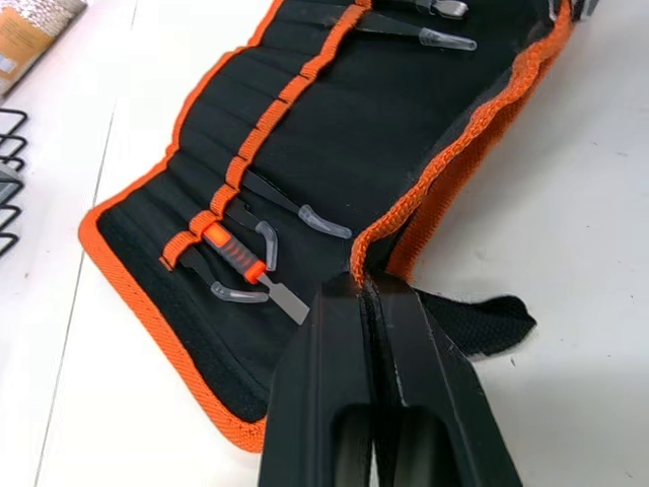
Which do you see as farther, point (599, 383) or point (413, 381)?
point (599, 383)

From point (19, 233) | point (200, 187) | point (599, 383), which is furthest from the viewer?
point (19, 233)

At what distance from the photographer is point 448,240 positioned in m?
0.132

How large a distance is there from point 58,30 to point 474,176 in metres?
0.489

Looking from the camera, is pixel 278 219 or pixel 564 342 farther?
pixel 278 219

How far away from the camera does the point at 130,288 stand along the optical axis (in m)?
0.176

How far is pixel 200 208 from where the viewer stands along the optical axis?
180 mm

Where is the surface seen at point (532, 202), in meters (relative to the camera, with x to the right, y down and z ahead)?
(0.066, -0.013, 0.126)

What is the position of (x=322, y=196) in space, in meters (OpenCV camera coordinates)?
(0.000, -0.017, 0.151)

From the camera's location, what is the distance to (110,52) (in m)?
0.369

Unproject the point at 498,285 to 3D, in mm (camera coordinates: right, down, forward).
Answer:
(53, 13, 121)

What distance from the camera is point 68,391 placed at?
207 millimetres

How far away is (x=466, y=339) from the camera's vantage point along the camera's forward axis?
0.111 m

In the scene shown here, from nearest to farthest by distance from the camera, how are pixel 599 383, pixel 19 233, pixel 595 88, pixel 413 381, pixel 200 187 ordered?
pixel 413 381
pixel 599 383
pixel 595 88
pixel 200 187
pixel 19 233

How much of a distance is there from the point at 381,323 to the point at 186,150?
6.77 inches

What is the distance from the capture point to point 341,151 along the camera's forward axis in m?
0.156

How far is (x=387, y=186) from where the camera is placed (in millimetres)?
141

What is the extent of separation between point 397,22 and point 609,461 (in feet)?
0.559

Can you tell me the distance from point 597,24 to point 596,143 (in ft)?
0.156

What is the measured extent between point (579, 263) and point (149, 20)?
38.7 cm

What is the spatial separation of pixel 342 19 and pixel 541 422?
0.603 ft

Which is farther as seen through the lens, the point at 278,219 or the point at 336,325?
the point at 278,219

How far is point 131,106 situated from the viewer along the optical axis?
0.304m
